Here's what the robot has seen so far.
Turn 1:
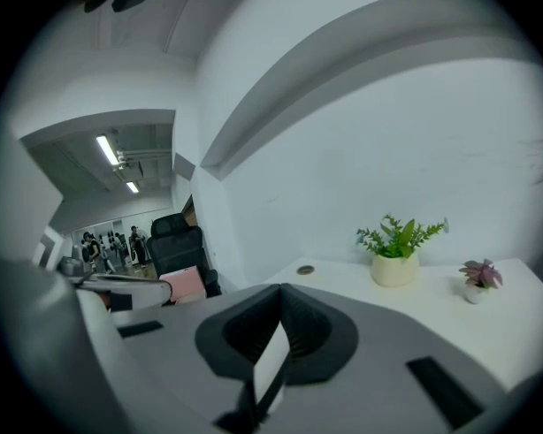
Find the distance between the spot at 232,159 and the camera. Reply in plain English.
888 mm, roughly.
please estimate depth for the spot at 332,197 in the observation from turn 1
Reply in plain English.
Around 437 mm.
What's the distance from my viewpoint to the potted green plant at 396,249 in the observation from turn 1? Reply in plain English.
Roughly 234 mm.
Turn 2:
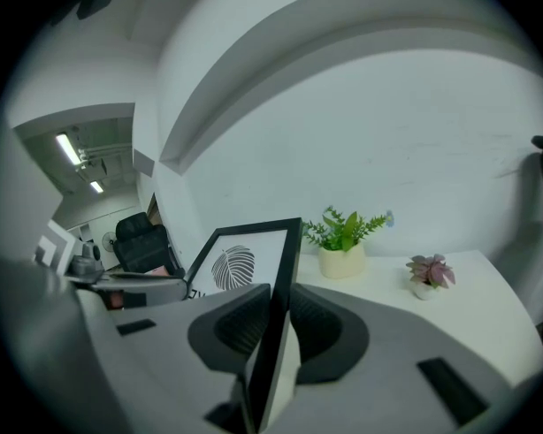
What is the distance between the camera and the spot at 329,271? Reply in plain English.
It's 303 mm away.
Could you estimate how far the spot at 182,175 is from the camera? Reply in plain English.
946 mm from the camera.
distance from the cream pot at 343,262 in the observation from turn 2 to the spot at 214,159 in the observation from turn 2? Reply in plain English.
Straight line: 723 mm.
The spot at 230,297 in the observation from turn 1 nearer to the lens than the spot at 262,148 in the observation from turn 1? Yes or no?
yes
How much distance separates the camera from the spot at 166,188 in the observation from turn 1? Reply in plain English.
The camera is 4398 mm from the spot at 166,188 in the observation from turn 1.
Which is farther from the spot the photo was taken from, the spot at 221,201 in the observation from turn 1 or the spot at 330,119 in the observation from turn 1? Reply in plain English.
My answer is the spot at 221,201 in the observation from turn 1.
